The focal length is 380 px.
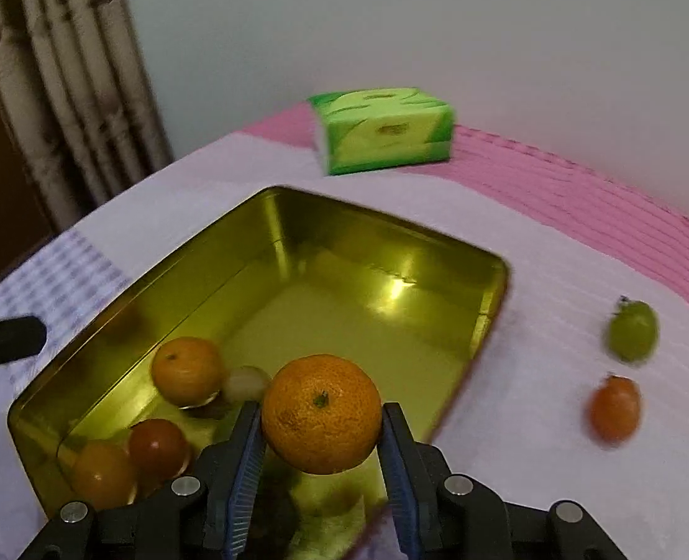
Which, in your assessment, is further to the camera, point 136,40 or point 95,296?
point 136,40

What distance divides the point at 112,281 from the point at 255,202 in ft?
0.46

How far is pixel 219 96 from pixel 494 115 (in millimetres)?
589

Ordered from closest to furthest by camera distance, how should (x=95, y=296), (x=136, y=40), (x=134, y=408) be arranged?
(x=134, y=408), (x=95, y=296), (x=136, y=40)

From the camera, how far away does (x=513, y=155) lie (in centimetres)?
38.3

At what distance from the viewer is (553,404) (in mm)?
175

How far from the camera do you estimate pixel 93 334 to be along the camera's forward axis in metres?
0.18

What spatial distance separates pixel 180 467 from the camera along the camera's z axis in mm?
150

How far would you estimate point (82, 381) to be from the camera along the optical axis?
0.17 meters

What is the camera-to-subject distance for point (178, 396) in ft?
0.56

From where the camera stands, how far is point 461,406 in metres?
0.18

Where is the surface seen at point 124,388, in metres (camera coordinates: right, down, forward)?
(-0.132, 0.063, 0.196)

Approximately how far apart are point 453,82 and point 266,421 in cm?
45.6

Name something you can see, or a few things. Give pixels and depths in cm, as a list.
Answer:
- mandarin orange (321,413): 9.8 cm
- small green tomato (632,330): 17.6 cm
- red tomato (158,447): 14.6 cm
- gold tin (385,231): 22.9 cm

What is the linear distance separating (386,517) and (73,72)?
3.698 ft

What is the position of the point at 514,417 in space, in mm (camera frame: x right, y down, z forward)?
(88, 68, 173)

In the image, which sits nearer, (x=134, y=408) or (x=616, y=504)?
(x=616, y=504)

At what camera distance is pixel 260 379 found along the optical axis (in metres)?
0.18
